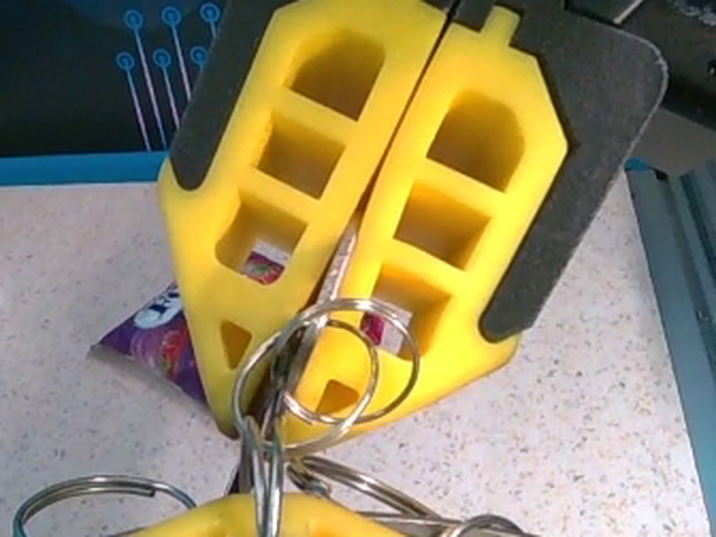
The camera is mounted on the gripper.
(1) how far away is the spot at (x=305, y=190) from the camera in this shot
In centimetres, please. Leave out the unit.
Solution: 11.8
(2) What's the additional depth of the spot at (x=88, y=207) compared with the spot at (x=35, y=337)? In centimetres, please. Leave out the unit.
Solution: 13.5
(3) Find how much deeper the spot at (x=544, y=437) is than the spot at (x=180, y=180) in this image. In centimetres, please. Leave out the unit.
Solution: 36.9
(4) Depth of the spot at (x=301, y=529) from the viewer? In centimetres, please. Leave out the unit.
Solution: 8.3
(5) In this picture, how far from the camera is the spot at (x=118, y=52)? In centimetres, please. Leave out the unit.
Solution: 74.5
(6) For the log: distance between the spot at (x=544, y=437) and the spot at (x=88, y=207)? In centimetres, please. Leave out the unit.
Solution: 44.4
